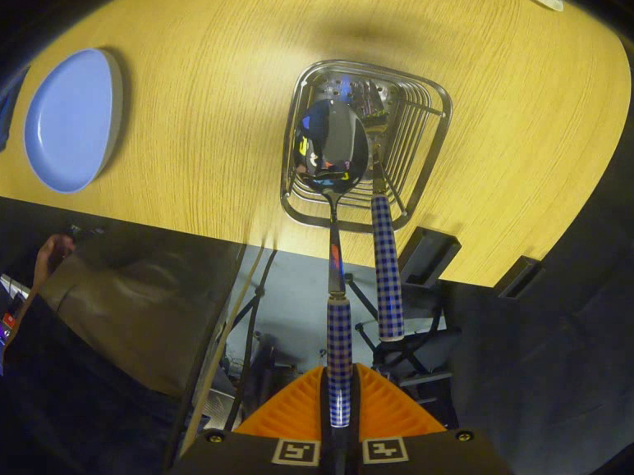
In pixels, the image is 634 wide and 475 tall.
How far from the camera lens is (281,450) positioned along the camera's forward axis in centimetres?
5.5

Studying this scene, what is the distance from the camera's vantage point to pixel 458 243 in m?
0.257

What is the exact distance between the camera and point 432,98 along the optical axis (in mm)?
176

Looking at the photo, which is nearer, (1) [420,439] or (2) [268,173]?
(1) [420,439]

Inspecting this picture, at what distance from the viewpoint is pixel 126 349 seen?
23.1cm

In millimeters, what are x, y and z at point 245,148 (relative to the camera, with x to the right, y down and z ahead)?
(-65, -92, 222)

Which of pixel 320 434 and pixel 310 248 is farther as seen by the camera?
pixel 310 248

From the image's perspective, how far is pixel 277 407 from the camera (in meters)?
0.090

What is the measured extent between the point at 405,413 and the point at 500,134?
26.1cm

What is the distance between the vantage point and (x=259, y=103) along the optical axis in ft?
0.643

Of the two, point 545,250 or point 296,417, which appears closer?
point 296,417

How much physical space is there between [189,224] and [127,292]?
5.71 inches

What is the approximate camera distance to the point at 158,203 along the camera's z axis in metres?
0.255

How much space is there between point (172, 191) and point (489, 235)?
350mm

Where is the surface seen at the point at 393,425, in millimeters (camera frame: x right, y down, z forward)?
(27, 79, 72)

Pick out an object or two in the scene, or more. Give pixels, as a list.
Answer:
- spoon (332,148)
- wire cutlery holder (429,134)

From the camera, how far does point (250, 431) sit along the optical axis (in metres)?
0.070

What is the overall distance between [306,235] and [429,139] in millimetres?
162
